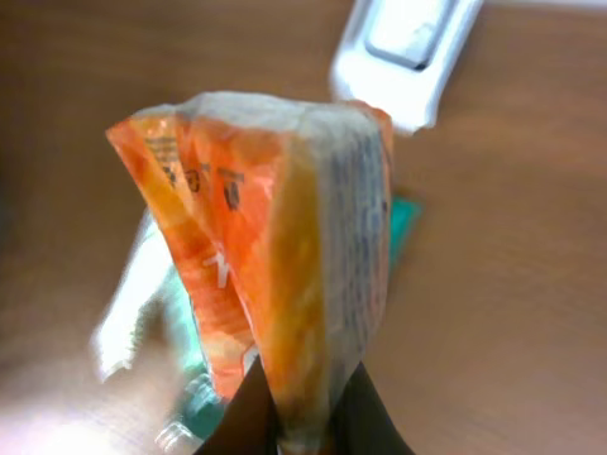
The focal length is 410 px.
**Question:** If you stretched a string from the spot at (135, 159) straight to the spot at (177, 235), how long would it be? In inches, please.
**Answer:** 0.8

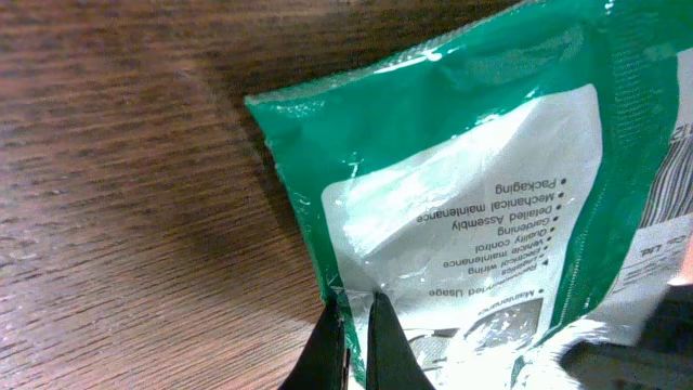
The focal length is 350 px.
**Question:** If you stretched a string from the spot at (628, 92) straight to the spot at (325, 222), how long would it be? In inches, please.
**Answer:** 3.2

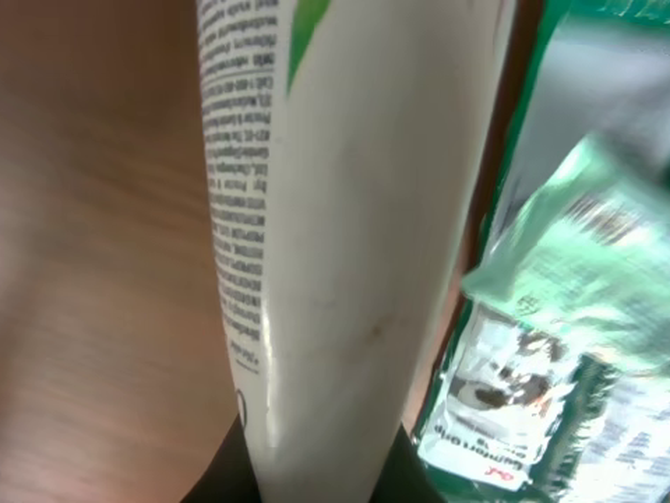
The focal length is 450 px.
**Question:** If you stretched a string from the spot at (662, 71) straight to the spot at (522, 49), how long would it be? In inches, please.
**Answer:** 2.2

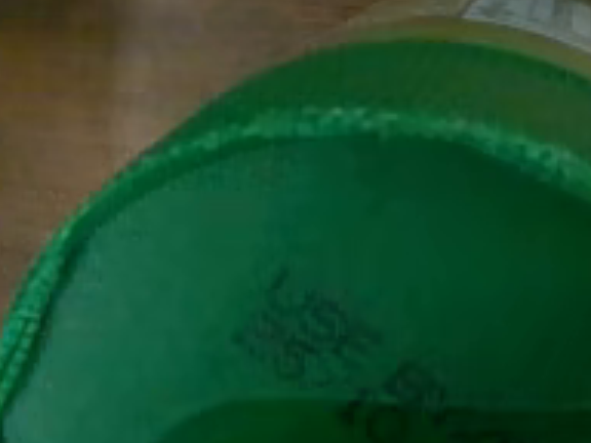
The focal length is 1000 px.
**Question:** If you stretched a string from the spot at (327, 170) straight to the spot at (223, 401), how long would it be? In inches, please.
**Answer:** 0.7

